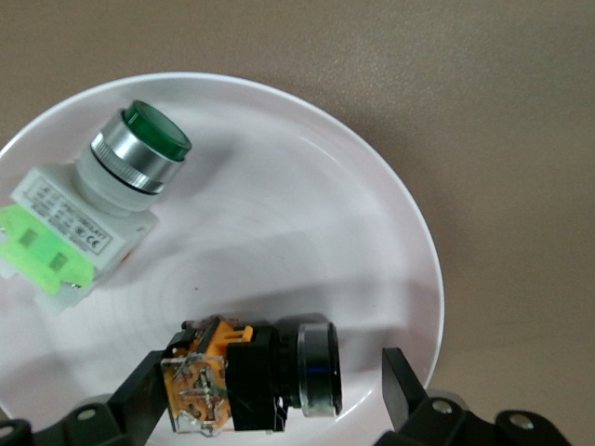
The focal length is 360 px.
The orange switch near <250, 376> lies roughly 3.2 centimetres from the fingertips.
